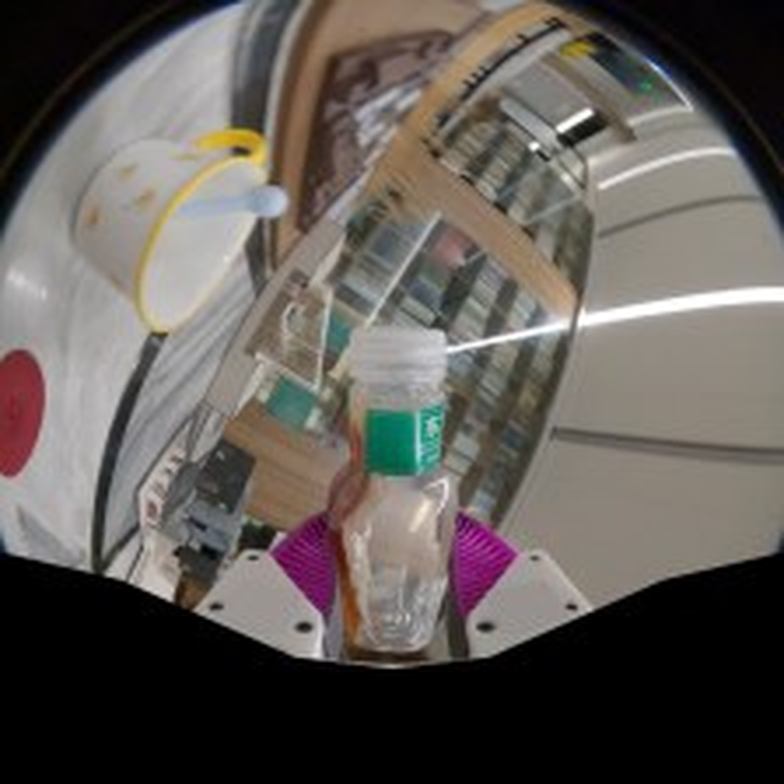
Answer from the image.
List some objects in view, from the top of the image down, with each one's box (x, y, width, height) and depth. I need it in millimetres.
bookshelf: [256, 122, 336, 406], 2411 mm
light blue spoon: [172, 186, 118, 34], 132 mm

